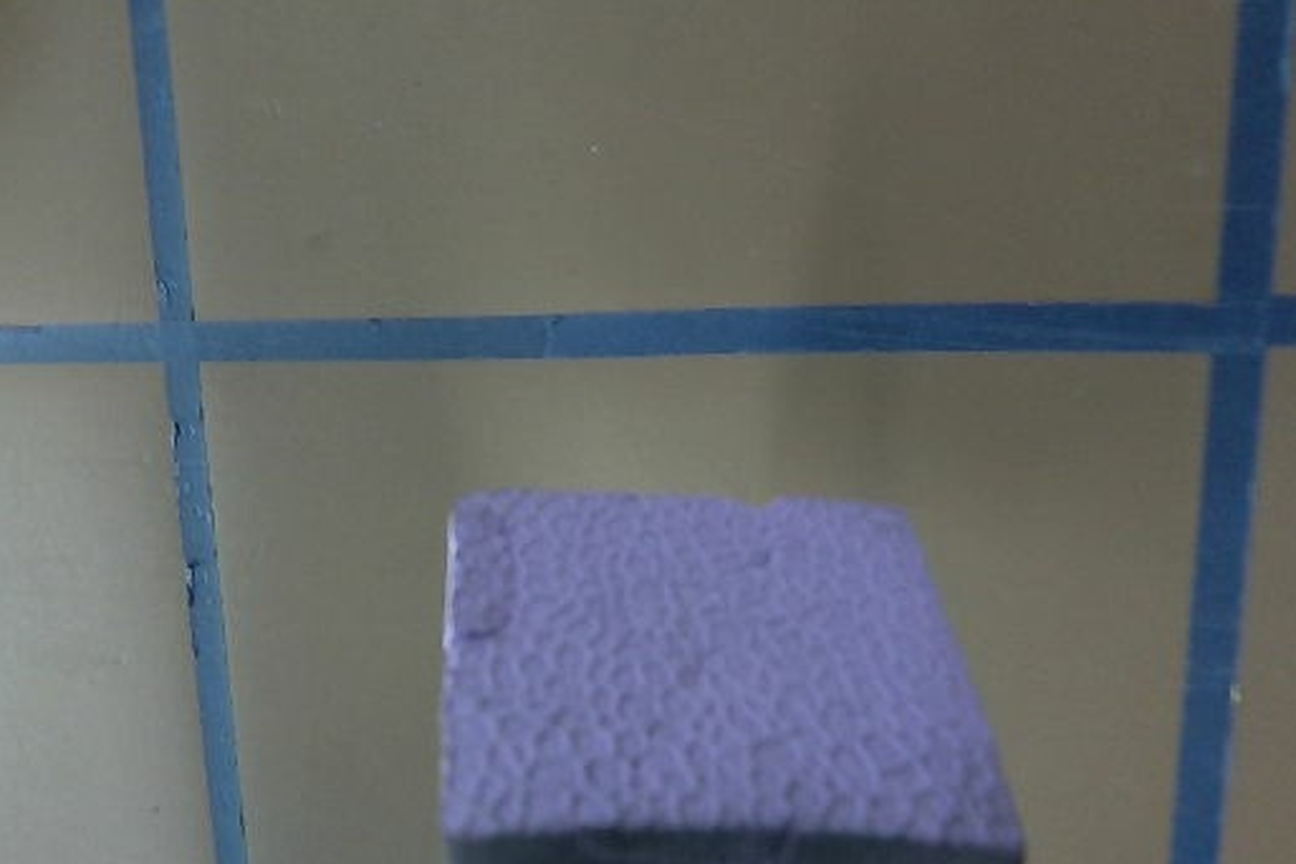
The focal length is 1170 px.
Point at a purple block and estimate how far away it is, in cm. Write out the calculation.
Location: (731, 827)
Edge pixels: (443, 810), (1014, 810)
Size in the image = 1014 − 443 = 571 px
True size ≈ 5.5 cm
Depth = focal length × true size ÷ size in the image = 1170 × 5.5 ÷ 571 = 11.3 cm
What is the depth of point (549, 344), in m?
0.267
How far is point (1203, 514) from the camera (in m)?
0.238
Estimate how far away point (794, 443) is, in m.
0.257
